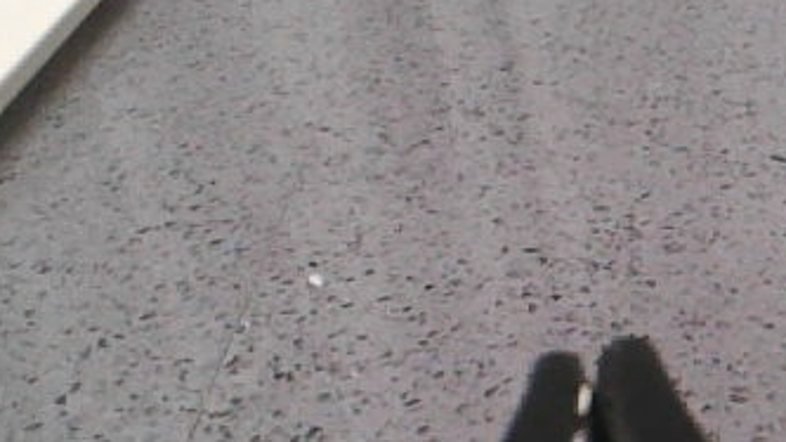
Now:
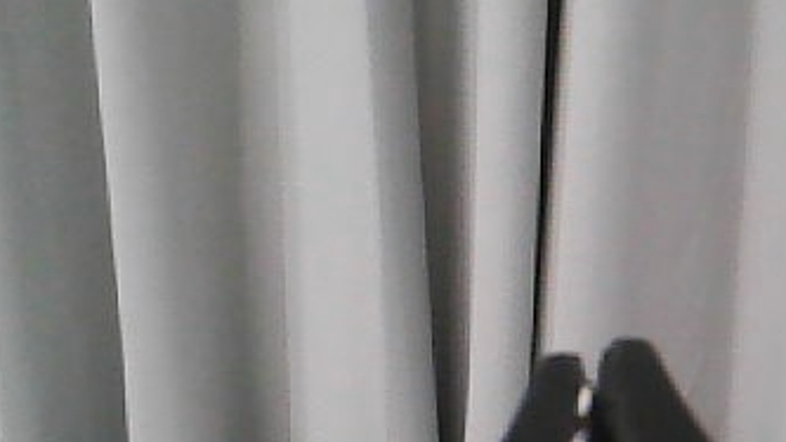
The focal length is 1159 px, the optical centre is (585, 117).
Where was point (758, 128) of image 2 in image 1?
out of view
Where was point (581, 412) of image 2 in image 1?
on the gripper
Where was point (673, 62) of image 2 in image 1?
out of view
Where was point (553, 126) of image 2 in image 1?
out of view
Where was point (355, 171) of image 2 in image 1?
out of view
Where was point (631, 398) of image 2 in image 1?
on the gripper
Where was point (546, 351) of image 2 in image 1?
out of view
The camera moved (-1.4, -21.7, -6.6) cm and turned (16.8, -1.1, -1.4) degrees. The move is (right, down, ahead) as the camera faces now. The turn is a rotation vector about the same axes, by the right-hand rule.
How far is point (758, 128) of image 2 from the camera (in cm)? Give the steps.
Same point in image 1: out of view, so can't triangulate
Depth by eye: about 68.8 cm
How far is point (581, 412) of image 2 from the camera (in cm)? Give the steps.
Same point in image 1: it moves with the camera, so can't triangulate
Depth by eye: about 9.7 cm
